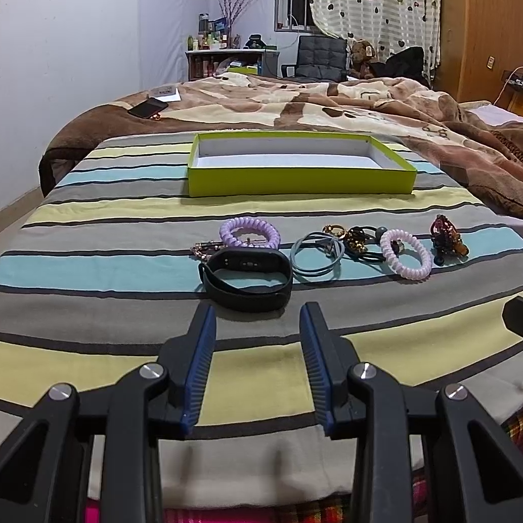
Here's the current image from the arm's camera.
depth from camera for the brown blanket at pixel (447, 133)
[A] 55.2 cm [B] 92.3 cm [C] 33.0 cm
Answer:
B
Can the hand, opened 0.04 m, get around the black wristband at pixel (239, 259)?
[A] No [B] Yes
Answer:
A
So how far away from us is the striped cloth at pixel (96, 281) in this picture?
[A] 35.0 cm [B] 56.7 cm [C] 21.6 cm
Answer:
C
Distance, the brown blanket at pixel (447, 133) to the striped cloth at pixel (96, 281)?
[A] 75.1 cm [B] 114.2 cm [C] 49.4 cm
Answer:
B
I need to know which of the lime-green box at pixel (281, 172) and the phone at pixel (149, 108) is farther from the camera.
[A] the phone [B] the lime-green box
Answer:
A
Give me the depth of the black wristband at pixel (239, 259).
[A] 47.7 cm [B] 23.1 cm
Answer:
B
